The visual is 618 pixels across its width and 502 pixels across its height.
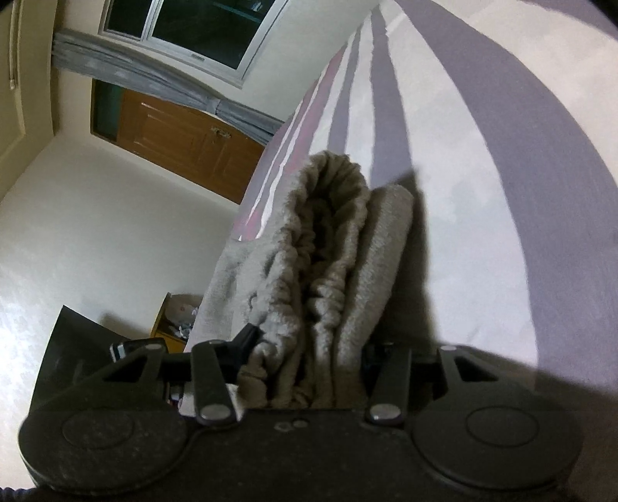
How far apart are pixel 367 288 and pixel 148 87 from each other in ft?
7.56

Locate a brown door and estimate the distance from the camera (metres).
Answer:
(185, 142), 2.251 metres

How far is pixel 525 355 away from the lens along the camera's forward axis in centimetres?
7.8

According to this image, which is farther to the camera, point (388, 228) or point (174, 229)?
point (174, 229)

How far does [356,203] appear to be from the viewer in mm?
137

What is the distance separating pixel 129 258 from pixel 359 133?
7.836 ft

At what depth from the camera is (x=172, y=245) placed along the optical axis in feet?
7.89

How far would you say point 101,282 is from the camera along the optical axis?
1937 millimetres

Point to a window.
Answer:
(201, 34)

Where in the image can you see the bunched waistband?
(328, 247)

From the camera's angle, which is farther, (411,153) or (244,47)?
(244,47)

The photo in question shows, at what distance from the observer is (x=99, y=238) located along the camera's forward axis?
2.04 m

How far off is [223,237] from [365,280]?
272.6cm

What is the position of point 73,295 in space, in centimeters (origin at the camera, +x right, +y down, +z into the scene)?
(-184.0, 24.4, 177.0)

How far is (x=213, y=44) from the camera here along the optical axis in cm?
153.0

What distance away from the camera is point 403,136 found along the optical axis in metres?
0.22

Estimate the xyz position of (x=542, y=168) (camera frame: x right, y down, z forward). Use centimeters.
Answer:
(10.9, -4.4, 9.2)

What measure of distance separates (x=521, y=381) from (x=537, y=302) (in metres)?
0.03

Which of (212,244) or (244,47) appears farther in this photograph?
(212,244)

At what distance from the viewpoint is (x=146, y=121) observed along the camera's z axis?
2.06 metres
